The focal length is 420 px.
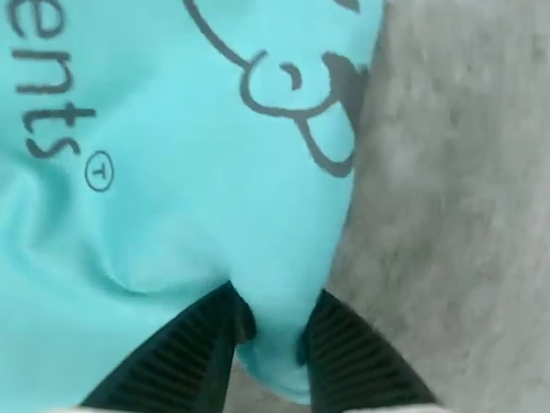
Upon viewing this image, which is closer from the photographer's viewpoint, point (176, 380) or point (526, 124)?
point (176, 380)

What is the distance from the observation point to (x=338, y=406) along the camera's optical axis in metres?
0.081

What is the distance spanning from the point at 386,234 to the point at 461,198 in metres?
0.036

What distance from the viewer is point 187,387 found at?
85 millimetres

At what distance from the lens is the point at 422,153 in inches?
6.50

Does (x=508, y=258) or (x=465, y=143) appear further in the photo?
(x=508, y=258)

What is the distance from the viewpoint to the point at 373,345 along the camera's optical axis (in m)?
0.096

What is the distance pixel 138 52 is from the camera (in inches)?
5.03

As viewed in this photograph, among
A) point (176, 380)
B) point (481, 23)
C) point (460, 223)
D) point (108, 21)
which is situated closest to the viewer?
point (176, 380)

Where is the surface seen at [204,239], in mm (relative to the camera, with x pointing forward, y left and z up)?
(135, 22, -11)

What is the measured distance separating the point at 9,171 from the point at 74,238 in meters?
0.027

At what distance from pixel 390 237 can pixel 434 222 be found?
0.021 m

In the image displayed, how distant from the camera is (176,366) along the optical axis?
9.0 centimetres

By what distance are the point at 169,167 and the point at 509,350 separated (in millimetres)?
190

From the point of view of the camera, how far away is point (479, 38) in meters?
0.156

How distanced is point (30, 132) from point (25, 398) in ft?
0.285

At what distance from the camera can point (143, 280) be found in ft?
0.451

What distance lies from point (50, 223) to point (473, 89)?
15.8 centimetres

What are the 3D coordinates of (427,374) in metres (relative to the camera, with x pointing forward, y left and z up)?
(0.201, -0.074, -0.081)

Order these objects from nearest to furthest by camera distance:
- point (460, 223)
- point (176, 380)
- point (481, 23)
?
1. point (176, 380)
2. point (481, 23)
3. point (460, 223)

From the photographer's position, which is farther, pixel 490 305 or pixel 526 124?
pixel 490 305

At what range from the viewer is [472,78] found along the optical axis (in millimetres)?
161

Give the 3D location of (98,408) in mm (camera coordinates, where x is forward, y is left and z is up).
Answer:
(75, 31, -36)
